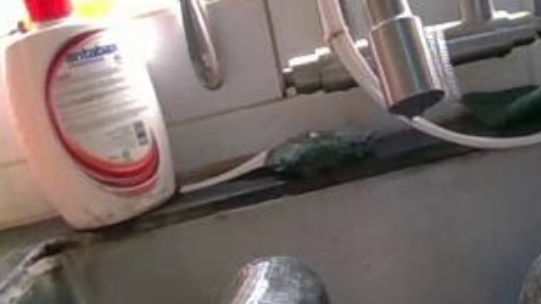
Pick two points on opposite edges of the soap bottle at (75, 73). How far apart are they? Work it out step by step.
Actual span: about 8.9 cm
Opposite edges: (8, 93), (143, 54)
Span in the image = sqrt((143 - 8)^2 + (93 - 54)^2) = 141 px
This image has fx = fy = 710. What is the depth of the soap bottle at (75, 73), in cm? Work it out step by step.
Depth = focal length * actual span / span in the image = 710 * 8.9 / 141 = 44.8 cm
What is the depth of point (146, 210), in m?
0.482
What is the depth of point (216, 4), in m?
0.498
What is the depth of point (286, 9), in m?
0.494
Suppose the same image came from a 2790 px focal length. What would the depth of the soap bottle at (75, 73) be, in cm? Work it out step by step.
Depth = focal length * actual span / span in the image = 2790 * 8.9 / 141 = 176.1 cm
